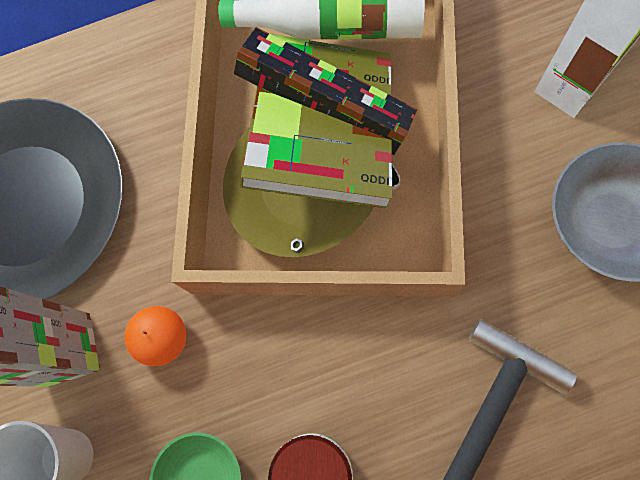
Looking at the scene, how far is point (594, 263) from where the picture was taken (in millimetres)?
634

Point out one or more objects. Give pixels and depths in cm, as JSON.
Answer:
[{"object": "book", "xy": [320, 140], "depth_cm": 60.7}, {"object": "hammer", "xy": [503, 392], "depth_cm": 60.2}]

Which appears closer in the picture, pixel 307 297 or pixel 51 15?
pixel 307 297

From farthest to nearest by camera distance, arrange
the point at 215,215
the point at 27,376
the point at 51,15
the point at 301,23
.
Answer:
the point at 51,15, the point at 215,215, the point at 301,23, the point at 27,376

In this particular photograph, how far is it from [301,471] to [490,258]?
0.309 m

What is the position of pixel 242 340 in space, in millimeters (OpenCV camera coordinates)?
(-87, 113, 661)

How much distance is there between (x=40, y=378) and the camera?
0.603 meters

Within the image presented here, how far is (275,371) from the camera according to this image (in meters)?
0.650

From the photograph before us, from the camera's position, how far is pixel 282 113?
0.620 metres

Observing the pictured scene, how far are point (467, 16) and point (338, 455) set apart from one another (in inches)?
21.72

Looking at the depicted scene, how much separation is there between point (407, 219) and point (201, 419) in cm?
32.2

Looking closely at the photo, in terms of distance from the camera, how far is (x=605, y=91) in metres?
0.706

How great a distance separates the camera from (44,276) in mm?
686

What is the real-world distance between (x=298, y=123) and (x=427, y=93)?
7.67 inches

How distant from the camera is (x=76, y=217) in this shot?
711mm

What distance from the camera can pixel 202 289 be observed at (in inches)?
25.52

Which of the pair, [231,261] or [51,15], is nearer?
[231,261]

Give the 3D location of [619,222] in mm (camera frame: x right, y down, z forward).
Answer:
(337, -20, 659)
